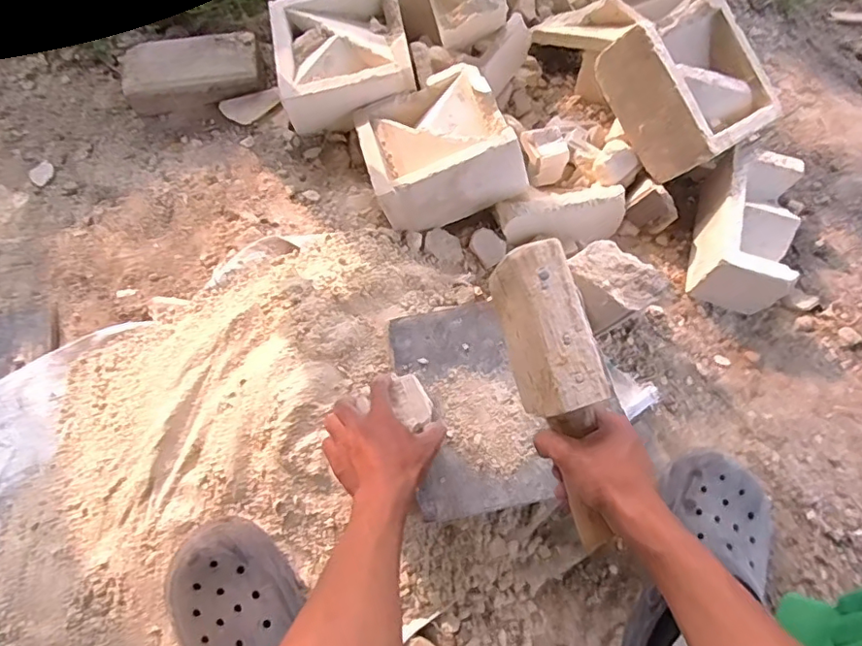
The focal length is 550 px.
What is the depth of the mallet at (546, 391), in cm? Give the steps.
Edges: (510, 250), (611, 539)
True size ≈ 26.7 cm
Apparent size = √((611 - 510)² + (539 - 250)²) = 306 px
Distance from the camera = focal length × true size / apparent size = 550 × 26.7 / 306 = 48.0 cm
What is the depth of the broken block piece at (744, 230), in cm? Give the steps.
Edges: (761, 148), (736, 312)
True size ≈ 23.0 cm
Apparent size = √((761 - 736)² + (312 - 148)²) = 166 px
Distance from the camera = focal length × true size / apparent size = 550 × 23.0 / 166 = 76.2 cm
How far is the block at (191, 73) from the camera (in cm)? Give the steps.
Edges: (121, 82), (262, 66)
True size ≈ 23.2 cm
Apparent size = √((262 - 121)² + (82 - 66)²) = 142 px
Distance from the camera = focal length × true size / apparent size = 550 × 23.2 / 142 = 89.9 cm
